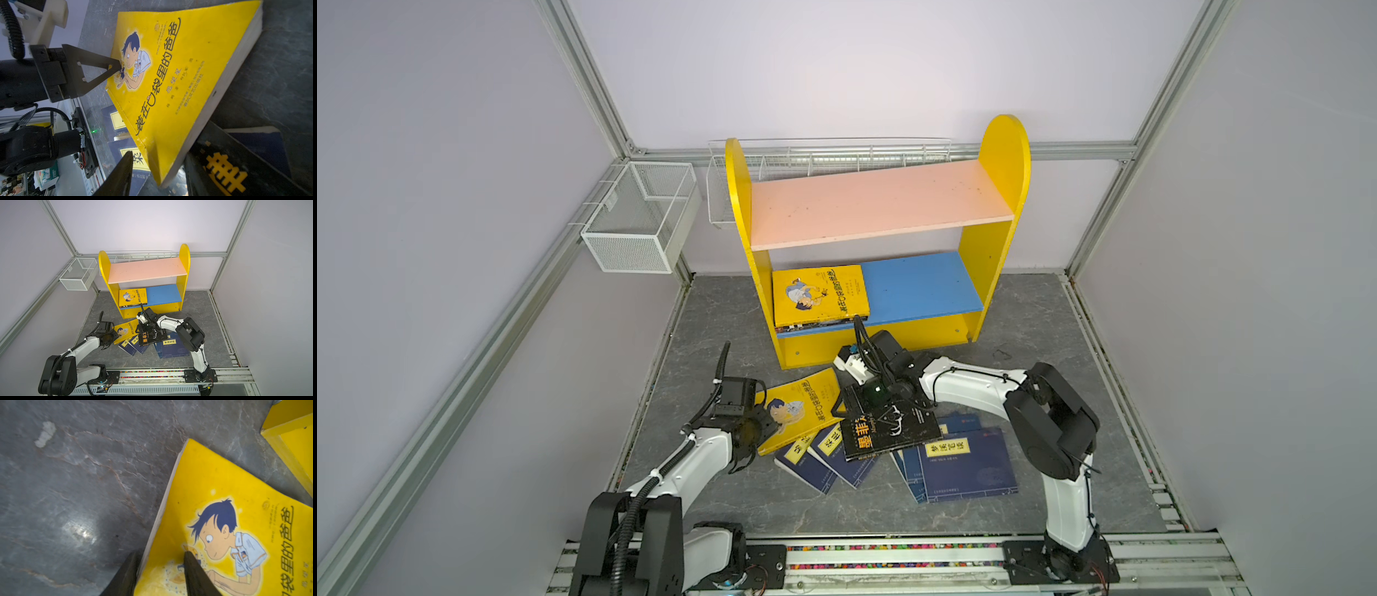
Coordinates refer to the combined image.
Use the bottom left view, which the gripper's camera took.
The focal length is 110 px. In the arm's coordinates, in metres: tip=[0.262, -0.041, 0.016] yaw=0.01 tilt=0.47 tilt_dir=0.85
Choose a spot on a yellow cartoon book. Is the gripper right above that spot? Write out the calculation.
Yellow cartoon book: pixel (220, 481)
Going straight down, the gripper lands at: (157, 560)
Error right in the picture ≈ 0.057 m
Error up in the picture ≈ 0.061 m
Picture right, in the arm's axes = (cos(yaw), sin(yaw)) = (cos(0.01), sin(0.01)) = (1.000, 0.010)
Picture up, in the arm's axes = (-sin(yaw), cos(yaw)) = (-0.010, 1.000)
Move = error right × picture right + error up × picture up = 0.057 × (1.000, 0.010) + 0.061 × (-0.010, 1.000) = (0.056, 0.062) m
Goal = tip + move = (0.262, -0.041) + (0.056, 0.062) = (0.318, 0.021) m
Distance to move = √(0.056² + 0.062²) = 0.084 m
Lined up (within 0.02 m)? 0.084 ≥ 0.02, so no
